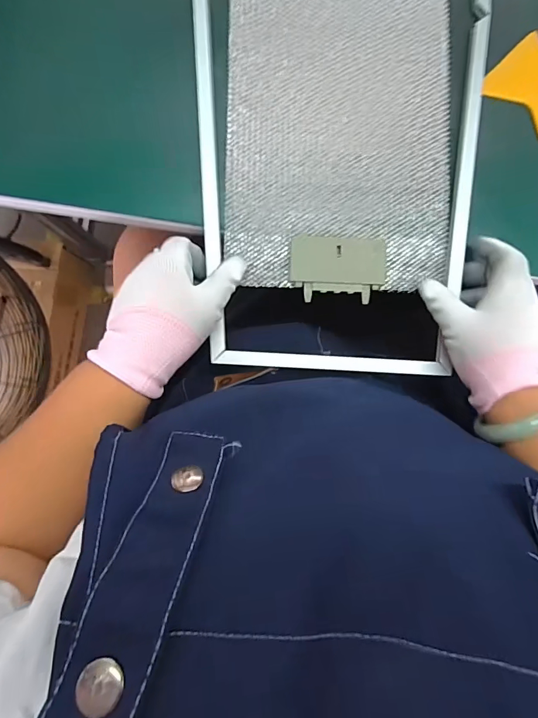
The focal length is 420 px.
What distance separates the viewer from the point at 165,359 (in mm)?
303

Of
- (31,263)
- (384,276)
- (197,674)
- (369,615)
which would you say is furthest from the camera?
(31,263)

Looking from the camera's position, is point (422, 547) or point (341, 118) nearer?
point (422, 547)

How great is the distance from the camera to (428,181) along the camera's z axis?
377mm

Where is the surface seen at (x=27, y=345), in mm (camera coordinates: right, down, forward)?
(-427, -26, 748)

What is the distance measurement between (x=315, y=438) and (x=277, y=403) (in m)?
0.035

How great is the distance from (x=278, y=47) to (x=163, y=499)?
1.303 feet

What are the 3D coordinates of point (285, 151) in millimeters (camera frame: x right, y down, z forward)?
(16, -187, 370)

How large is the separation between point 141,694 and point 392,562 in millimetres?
107

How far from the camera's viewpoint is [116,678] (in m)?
0.135

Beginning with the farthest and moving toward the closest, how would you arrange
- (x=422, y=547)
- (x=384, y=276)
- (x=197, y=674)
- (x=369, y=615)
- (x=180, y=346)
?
(x=384, y=276) → (x=180, y=346) → (x=422, y=547) → (x=369, y=615) → (x=197, y=674)

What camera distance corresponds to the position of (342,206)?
37.5 centimetres

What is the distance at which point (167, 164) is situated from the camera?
54.4cm

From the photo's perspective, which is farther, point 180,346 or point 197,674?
point 180,346

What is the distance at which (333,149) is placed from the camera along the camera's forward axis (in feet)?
1.230

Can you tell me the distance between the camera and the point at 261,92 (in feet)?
1.211

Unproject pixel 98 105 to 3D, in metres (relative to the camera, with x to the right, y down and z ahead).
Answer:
(-0.199, -0.298, 0.482)

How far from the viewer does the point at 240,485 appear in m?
0.198

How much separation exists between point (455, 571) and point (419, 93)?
0.394 meters

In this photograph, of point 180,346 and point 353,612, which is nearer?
point 353,612

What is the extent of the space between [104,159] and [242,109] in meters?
0.223

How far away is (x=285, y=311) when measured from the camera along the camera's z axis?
477 mm

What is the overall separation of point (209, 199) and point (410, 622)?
12.78 inches
